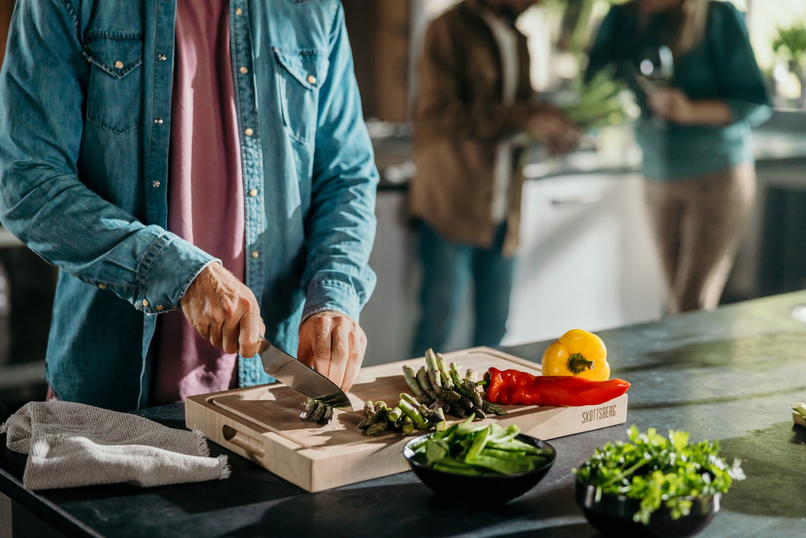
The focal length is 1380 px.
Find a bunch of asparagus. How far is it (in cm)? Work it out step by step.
Position in the image: (448, 388)
Opposite edges: (404, 366), (504, 414)
Size in pixels = √((504 − 404)² + (414 − 366)²) = 111 px
Physical size ≈ 14.0 cm
Depth = focal length × physical size / size in pixels = 1380 × 14.0 / 111 = 174.1 cm
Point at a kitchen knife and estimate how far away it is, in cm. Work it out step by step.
Position in the image: (301, 376)
Opposite edges: (258, 349), (354, 410)
Size in pixels = √((354 − 258)² + (410 − 349)²) = 114 px
Physical size ≈ 13.8 cm
Depth = focal length × physical size / size in pixels = 1380 × 13.8 / 114 = 167.1 cm
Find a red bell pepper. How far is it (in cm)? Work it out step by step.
Position in the image: (551, 389)
Opposite edges: (487, 387), (625, 392)
Size in pixels = √((625 − 487)² + (392 − 387)²) = 138 px
Physical size ≈ 17.1 cm
Depth = focal length × physical size / size in pixels = 1380 × 17.1 / 138 = 171.0 cm
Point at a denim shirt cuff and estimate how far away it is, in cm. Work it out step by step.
Position in the image: (168, 273)
Opposite edges: (141, 310), (189, 243)
Size in pixels = √((189 − 141)² + (310 − 243)²) = 82 px
Physical size ≈ 10.1 cm
Depth = focal length × physical size / size in pixels = 1380 × 10.1 / 82 = 170.0 cm
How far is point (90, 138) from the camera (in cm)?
181.5
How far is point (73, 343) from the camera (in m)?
1.861
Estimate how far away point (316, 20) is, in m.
1.957
